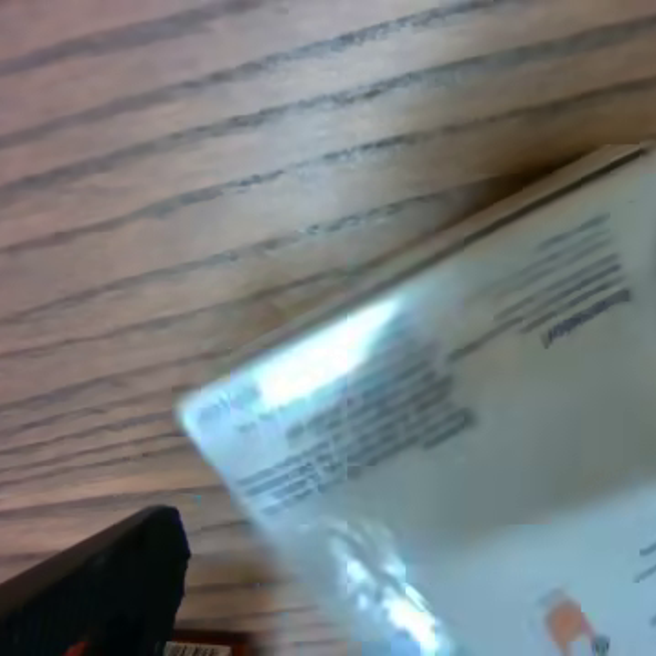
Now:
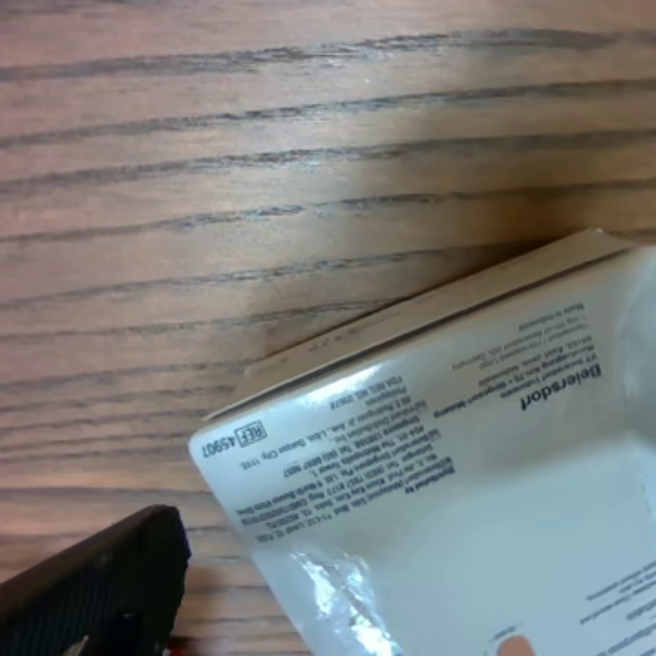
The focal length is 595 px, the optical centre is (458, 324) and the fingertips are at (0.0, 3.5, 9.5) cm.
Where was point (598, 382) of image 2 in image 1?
[629, 308]
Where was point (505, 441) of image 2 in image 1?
[529, 383]
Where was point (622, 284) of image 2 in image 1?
[649, 185]
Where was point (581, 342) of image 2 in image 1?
[607, 262]
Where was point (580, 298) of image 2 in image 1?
[601, 209]
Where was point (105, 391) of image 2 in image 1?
[120, 395]
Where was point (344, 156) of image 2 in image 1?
[317, 107]
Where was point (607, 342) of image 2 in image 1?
[637, 259]
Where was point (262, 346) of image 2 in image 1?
[265, 324]
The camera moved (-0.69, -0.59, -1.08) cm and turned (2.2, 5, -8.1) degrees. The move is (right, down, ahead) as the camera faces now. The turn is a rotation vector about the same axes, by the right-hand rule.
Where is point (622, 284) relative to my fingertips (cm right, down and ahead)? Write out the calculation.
In image 1: (649, 185)
Lens distortion: small
With the camera's turn undone = (649, 185) rotated by (-2.2, -5, 8.1) degrees = (608, 236)
Parallax in y = 236 - 284 = -48 px
Pixels from centre = 236 - 324 = -88 px
Depth = (focal length · move down - pixels from centre · move ahead) / parallax = (595 · (-0.59) - (-88) · (-1.08)) / (-48) = (-351.05 - 95.04) / (-48) = -446.09 / (-48) = 9.3 cm
Right of the camera = (x - centre x) · depth / focal length = (622 - 458) · 9.3 / 595 = 2.6 cm
Down from the camera = (y - centre y) · depth / focal length = (284 - 324) · 9.3 / 595 = -0.6 cm
Offset = (right, down, depth) - fingertips = (2.6, -0.6, 9.3) - (0.0, 3.5, 9.5) = (2.6, -4.1, -0.2) cm
Would the fingertips close on that exact spot? no
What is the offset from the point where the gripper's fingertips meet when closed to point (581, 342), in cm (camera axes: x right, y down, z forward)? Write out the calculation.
In image 1: (607, 262)
Lens distortion: small
With the camera's turn undone = (607, 262) rotated by (-2.2, -5, 8.1) degrees = (558, 303)
Parallax in y = 303 - 342 = -39 px
Pixels from centre = 303 - 324 = -21 px
Depth = (focal length · move down - pixels from centre · move ahead) / parallax = (595 · (-0.59) - (-21) · (-1.08)) / (-39) = (-351.05 - 22.68) / (-39) = -373.73 / (-39) = 9.6 cm
Right of the camera = (x - centre x) · depth / focal length = (581 - 458) · 9.6 / 595 = 2.0 cm
Down from the camera = (y - centre y) · depth / focal length = (342 - 324) · 9.6 / 595 = 0.3 cm
Offset = (right, down, depth) - fingertips = (2.0, 0.3, 9.6) - (0.0, 3.5, 9.5) = (2.0, -3.2, 0.1) cm
Would the fingertips close on that exact spot? no
